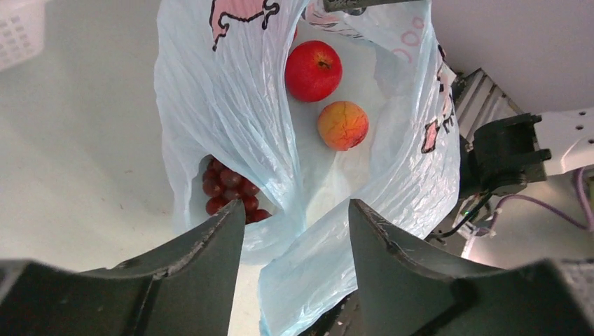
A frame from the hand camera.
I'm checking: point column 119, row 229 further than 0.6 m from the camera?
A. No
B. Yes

A. No

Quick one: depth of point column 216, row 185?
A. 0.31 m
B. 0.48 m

A. 0.31 m

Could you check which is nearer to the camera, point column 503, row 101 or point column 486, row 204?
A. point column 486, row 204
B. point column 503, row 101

A. point column 486, row 204

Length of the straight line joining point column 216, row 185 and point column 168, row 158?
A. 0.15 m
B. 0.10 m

B. 0.10 m

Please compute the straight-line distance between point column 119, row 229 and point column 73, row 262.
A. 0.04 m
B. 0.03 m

A. 0.04 m

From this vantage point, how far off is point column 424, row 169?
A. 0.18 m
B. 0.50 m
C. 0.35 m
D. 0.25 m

A. 0.18 m

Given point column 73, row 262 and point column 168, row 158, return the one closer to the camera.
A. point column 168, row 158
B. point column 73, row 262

A. point column 168, row 158

